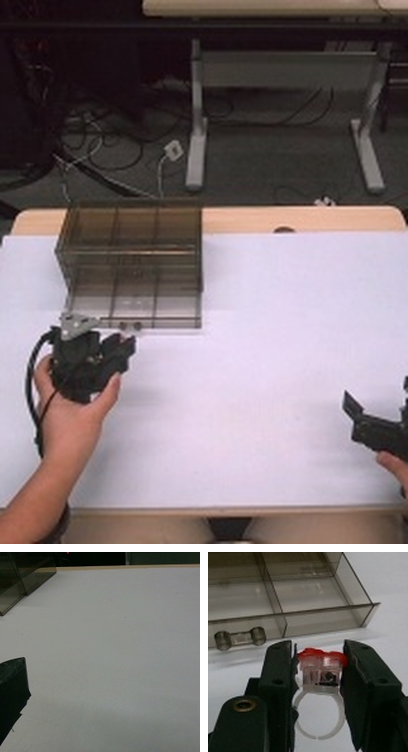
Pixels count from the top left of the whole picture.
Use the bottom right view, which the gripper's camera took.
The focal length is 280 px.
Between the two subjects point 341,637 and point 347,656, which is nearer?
point 347,656

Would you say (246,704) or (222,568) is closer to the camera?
(246,704)

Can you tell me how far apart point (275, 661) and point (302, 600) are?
0.544 feet

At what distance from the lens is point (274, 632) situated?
20.9cm

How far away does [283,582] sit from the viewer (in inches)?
10.26

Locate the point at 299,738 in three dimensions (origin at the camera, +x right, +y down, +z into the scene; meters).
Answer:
(-0.005, 0.056, 0.175)

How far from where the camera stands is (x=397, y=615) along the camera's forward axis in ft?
0.881

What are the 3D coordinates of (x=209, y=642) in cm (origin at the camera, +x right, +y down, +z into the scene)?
(-7.0, -0.7, 19.3)

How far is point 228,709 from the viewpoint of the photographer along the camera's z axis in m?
0.071

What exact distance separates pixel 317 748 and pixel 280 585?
153 mm

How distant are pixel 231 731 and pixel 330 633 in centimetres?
18.0

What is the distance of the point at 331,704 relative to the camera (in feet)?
0.639

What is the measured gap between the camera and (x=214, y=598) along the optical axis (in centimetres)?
23.1

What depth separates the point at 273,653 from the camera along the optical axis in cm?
9.9

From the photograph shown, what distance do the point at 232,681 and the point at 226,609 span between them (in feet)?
0.227

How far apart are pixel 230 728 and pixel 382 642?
0.651ft

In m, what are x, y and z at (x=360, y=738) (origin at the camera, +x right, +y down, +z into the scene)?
(0.016, 0.027, 0.086)

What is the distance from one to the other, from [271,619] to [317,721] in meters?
0.077

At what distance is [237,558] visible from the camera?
263 mm

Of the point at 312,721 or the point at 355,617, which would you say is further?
the point at 355,617

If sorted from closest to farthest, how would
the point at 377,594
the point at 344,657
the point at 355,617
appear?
the point at 344,657
the point at 355,617
the point at 377,594

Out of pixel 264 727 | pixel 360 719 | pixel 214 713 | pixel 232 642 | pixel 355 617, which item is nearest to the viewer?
pixel 264 727

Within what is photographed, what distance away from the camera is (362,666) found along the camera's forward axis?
0.295 ft
